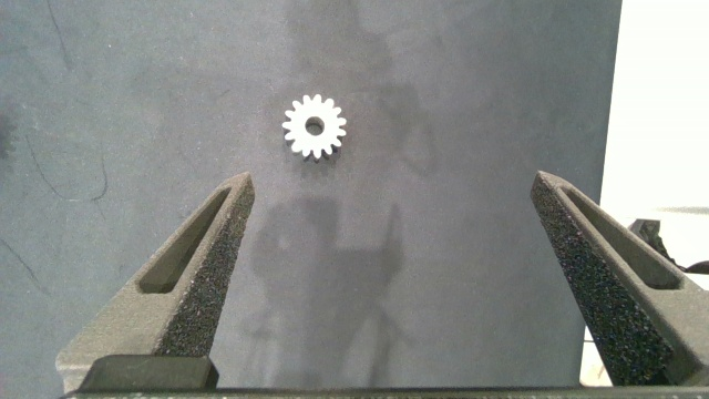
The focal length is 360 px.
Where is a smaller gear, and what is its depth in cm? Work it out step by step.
Pixel: (314, 126)
Edges: (286, 115), (340, 137)
Size in the image = sqrt((340 - 286)^2 + (137 - 115)^2) = 58 px
Real size ≈ 4.6 cm
Distance = focal length * real size / size in the image = 360 * 4.6 / 58 = 28.6 cm
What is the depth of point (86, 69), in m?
0.280
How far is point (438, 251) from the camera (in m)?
0.335
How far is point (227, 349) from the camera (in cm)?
30.4
